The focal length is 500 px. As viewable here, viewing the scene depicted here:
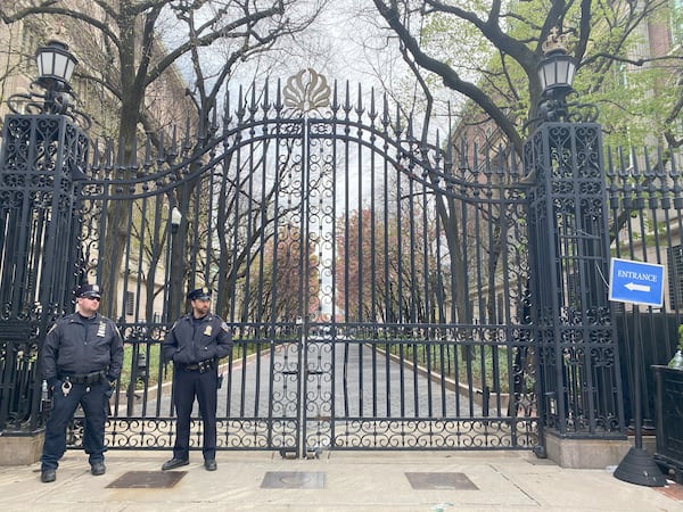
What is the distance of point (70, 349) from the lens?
5.55 metres

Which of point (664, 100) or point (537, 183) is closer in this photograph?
point (537, 183)

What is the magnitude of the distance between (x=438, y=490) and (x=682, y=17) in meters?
14.9

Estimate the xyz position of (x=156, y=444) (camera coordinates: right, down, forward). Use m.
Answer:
(-2.47, 2.51, 6.72)

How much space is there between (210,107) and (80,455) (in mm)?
12997

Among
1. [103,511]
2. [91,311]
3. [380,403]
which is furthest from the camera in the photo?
[380,403]

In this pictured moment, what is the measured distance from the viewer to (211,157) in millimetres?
7277

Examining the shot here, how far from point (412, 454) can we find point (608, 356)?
112 inches

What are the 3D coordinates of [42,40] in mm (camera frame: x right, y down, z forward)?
(-9135, -6594, 15398)

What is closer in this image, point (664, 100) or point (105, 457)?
point (105, 457)

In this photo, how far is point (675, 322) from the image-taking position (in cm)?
672

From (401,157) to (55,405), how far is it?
537 centimetres

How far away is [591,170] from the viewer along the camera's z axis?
6.86 meters

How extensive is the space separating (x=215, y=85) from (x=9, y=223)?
1149cm

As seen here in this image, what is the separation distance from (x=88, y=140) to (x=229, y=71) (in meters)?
10.6

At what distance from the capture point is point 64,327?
5.65 metres

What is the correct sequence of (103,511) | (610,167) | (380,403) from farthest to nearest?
(380,403) → (610,167) → (103,511)

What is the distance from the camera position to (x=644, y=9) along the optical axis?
13.8 m

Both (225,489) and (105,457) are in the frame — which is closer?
(225,489)

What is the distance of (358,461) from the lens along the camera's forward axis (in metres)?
6.39

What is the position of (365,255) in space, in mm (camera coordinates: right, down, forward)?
(1432, -33, 29469)

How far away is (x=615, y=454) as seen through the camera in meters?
6.18

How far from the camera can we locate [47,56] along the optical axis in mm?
6727
